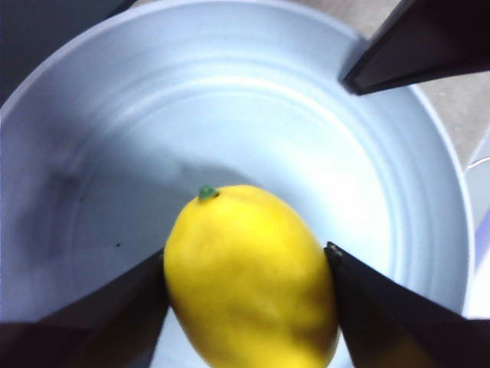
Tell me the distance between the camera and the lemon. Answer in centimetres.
10.3cm
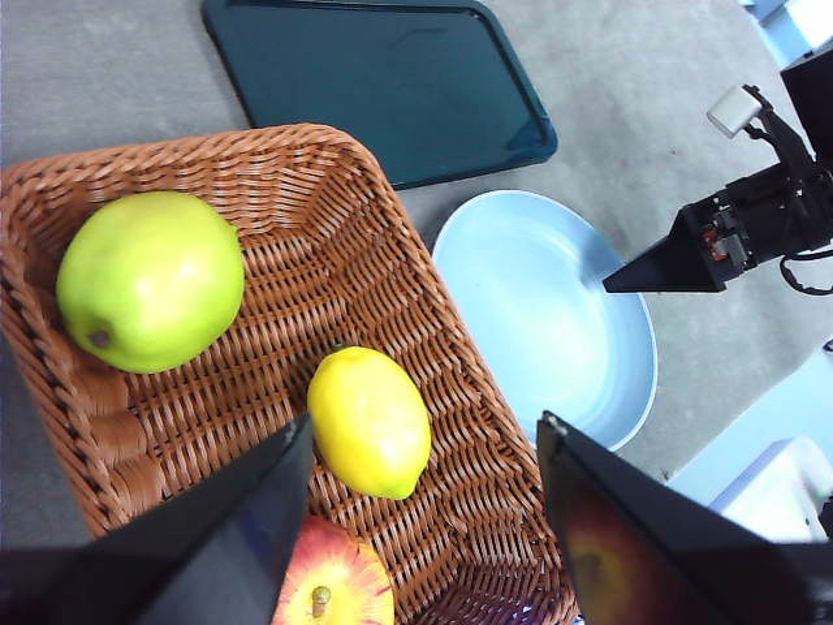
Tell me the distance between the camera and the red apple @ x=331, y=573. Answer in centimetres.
23.4cm
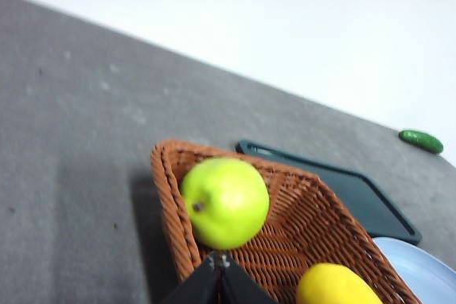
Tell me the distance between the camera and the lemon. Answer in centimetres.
24.0cm
